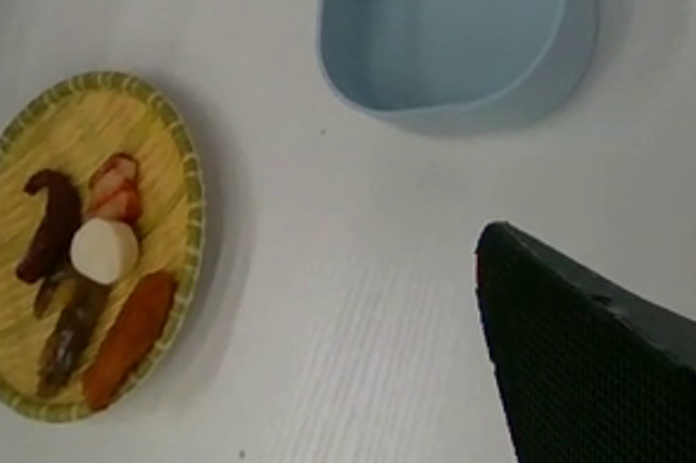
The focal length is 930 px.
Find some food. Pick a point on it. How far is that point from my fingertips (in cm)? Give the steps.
Where the fingertips would meet: pixel (190, 236), depth ≈ 14.9 cm
Food: pixel (84, 248), depth ≈ 45.4 cm
Forward = object depth - fingertip depth = 45.4 - 14.9 = 30.5 cm
Right of the fingertips ≈ -5.9 cm
Down from the fingertips ≈ 4.7 cm
Total distance = sqrt(forward^2 + right^2 + down^2) = sqrt(30.5^2 + (-5.9)^2 + 4.7^2) = 31.4 cm
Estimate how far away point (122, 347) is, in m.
0.42
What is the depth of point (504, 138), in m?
0.36
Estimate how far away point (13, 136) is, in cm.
53.0
